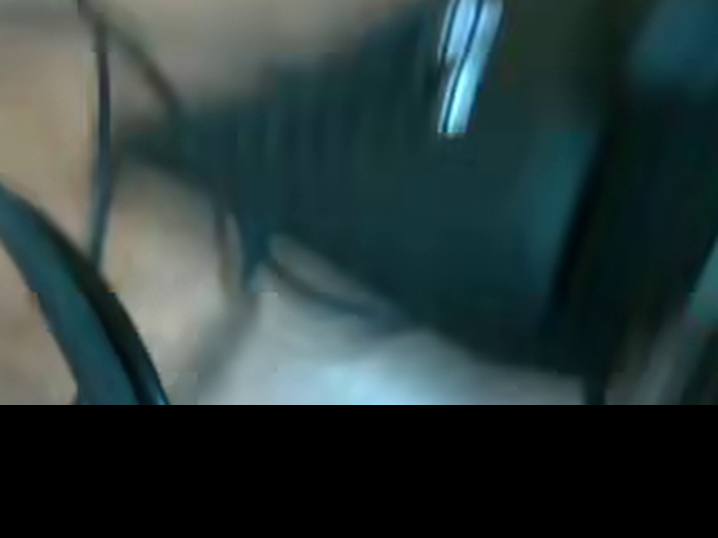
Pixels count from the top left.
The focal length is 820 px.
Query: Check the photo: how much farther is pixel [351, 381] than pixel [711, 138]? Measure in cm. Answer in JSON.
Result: {"value_cm": 16.7}
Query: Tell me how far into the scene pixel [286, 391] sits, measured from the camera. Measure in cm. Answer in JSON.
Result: {"value_cm": 25.3}
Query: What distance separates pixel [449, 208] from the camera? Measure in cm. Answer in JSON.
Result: {"value_cm": 11.3}
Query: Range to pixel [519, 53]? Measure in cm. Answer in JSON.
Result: {"value_cm": 11.8}
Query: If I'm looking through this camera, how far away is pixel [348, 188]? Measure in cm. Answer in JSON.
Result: {"value_cm": 11.7}
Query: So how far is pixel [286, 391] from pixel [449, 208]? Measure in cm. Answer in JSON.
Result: {"value_cm": 15.6}
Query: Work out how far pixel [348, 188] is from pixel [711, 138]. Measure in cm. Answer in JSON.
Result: {"value_cm": 4.4}
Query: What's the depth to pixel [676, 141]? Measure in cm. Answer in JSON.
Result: {"value_cm": 10.2}
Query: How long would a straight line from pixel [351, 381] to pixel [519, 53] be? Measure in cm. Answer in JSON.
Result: {"value_cm": 17.1}
